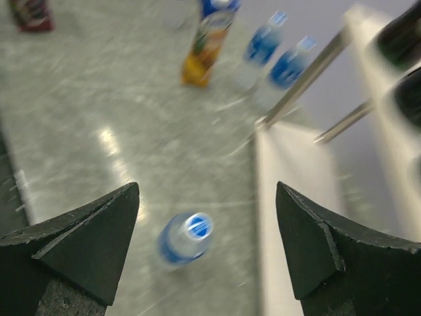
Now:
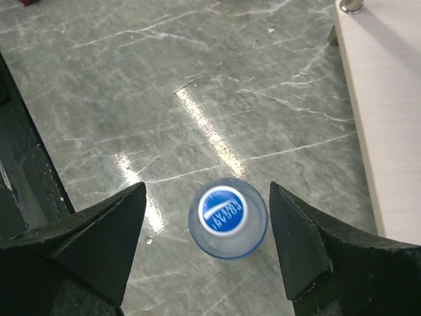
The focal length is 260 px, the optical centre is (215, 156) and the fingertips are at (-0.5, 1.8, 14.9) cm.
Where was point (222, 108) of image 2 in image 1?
[174, 166]
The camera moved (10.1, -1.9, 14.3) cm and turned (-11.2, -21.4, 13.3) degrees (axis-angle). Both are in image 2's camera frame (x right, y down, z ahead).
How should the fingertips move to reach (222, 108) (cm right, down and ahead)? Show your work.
Same point in image 1: (174, 166)
Lens distortion: small
Corrected for the turn = (174, 166) rotated by (11.2, 21.4, -13.3) degrees = (269, 112)
Disparity in x = 269 - 222 = 47 px
Pixels from centre = 269 - 215 = 54 px
Depth = (focal length * move right - pixels from centre * move ahead) / disparity = (260 * 10.1 - 54 * 14.3) / 47 = (2626 - 772.2) / 47 = 1853.8 / 47 = 39.4 cm
Right of the camera = (x - centre x) * depth / focal length = (222 - 215) * 39.4 / 260 = 1.1 cm
Down from the camera = (y - centre y) * depth / focal length = (108 - 156) * 39.4 / 260 = -7.3 cm
Offset = (right, down, depth) - fingertips = (1.1, -7.3, 39.4) - (-0.5, 1.8, 14.9) = (1.6, -9.1, 24.5) cm
Between the fingers? no
